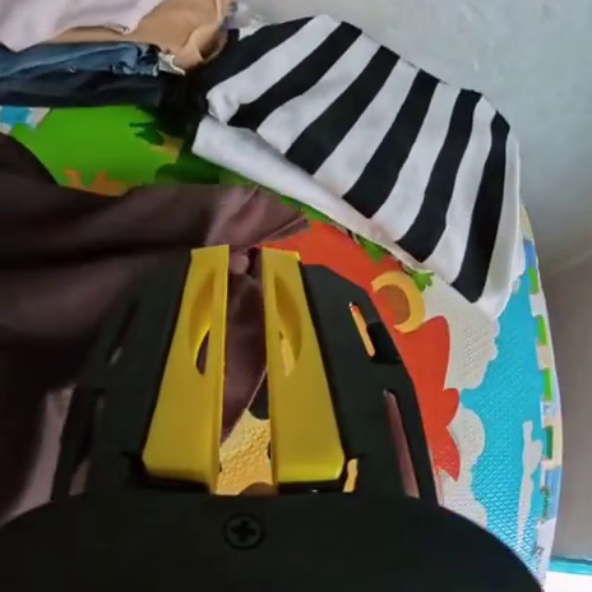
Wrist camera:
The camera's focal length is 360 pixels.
Of the spot at 309,52 and the spot at 521,103, the lower depth value goes to the spot at 309,52.
In the comparison between the spot at 354,403 and the spot at 433,255, the closer to the camera is the spot at 354,403.
The z-distance from the camera to the spot at 263,458 is 30.9 cm.
Between the spot at 424,544 and the spot at 525,314, the one lying at greater depth is the spot at 525,314.
